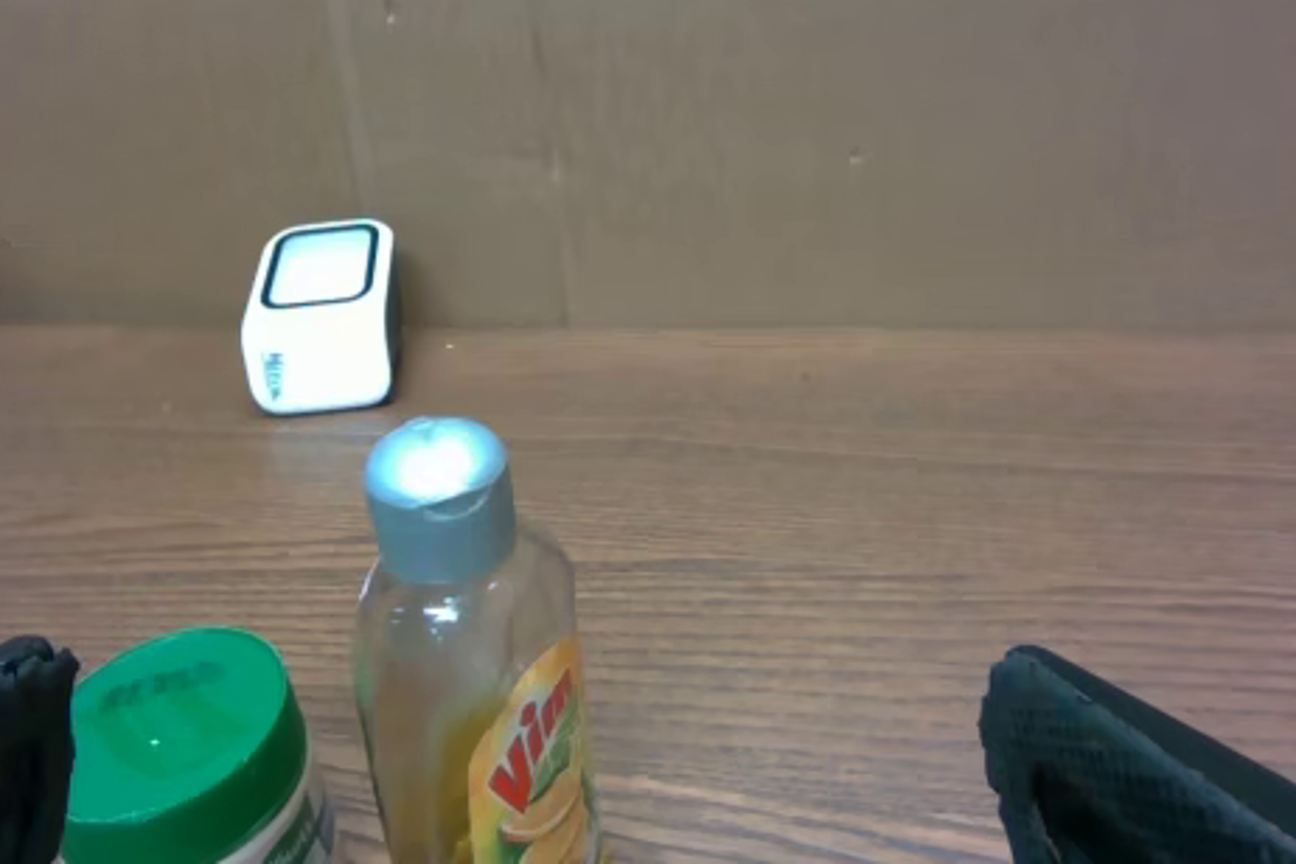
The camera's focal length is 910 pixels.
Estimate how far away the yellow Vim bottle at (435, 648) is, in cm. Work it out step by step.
True span ≈ 5.0 cm
Edge pixels: (356, 658), (576, 633)
Apparent span = √((576 - 356)² + (658 - 633)²) = 221 px
Distance = focal length × true span / apparent span = 910 × 5.0 / 221 = 20.6 cm
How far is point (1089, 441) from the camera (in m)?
0.458
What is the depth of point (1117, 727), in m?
0.074
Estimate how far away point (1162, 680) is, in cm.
31.8
